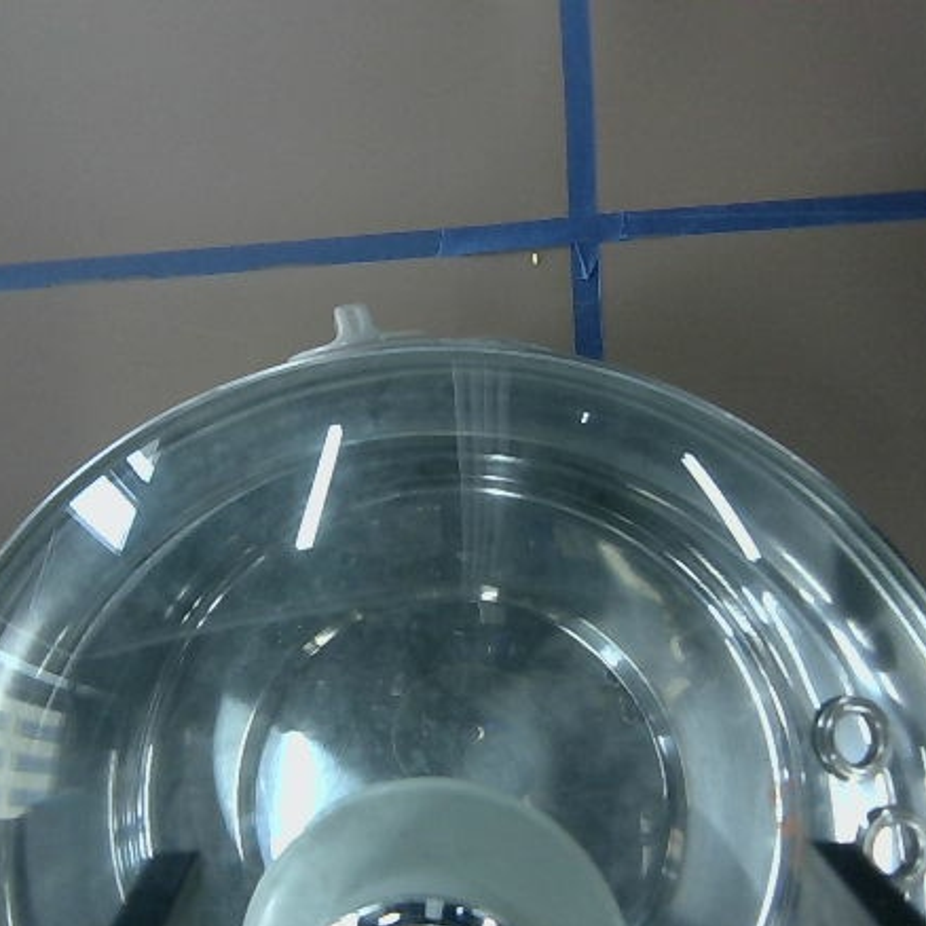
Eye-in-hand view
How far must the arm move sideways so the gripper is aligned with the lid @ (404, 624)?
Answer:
Left 1.7 cm.
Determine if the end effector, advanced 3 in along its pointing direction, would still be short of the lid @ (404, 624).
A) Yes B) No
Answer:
A
